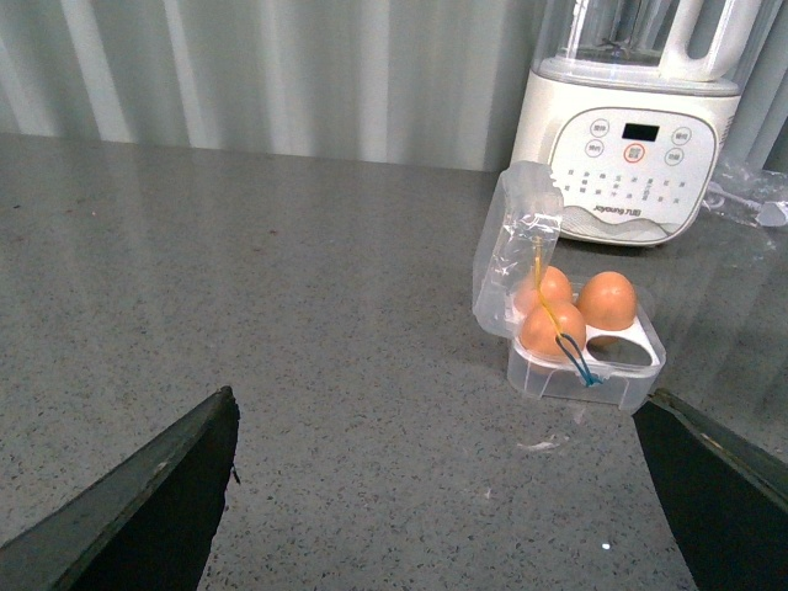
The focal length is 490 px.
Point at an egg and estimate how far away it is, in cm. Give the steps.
Position in the image: (608, 298)
Endpoints: (580, 293), (636, 307)
Size in the image = √((636 - 580)² + (307 - 293)²) = 58 px
True size ≈ 3.9 cm
Distance = focal length · true size / size in the image = 490 · 3.9 / 58 = 32.9 cm
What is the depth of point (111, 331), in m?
0.369
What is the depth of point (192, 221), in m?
0.550
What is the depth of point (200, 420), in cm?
8.6
